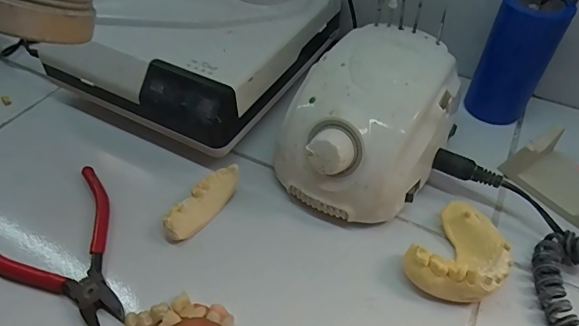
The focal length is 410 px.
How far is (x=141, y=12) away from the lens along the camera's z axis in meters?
0.346

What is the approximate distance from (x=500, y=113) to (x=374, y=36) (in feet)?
0.451

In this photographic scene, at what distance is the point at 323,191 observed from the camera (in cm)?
28.2

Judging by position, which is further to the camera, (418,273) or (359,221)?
(359,221)

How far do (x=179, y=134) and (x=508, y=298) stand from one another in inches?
9.90

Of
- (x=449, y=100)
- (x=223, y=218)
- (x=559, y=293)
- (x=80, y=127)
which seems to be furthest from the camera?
(x=80, y=127)

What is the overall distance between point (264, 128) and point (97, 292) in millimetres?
181

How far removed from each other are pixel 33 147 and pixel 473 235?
0.362 meters

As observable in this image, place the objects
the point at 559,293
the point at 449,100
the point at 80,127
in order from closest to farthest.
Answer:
1. the point at 559,293
2. the point at 449,100
3. the point at 80,127

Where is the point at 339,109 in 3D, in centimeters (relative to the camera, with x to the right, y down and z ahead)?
(3.3, -3.5, 26.9)

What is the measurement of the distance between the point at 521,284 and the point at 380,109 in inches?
5.62

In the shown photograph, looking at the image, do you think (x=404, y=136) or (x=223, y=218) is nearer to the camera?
(x=404, y=136)

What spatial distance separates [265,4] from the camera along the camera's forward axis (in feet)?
1.153

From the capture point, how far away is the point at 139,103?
31.6 cm

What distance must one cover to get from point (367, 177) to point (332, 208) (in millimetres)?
36

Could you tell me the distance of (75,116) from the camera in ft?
1.197

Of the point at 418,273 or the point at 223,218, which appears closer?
the point at 418,273

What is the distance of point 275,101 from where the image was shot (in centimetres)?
35.7

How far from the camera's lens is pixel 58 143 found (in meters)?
0.369

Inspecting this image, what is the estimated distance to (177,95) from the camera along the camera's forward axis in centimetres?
30.0

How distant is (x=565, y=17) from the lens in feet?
0.992

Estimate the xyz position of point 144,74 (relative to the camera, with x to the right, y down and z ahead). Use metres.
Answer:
(-0.112, -0.068, 0.318)

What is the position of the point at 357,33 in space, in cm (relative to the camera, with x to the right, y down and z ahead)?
(5.2, -10.0, 31.9)
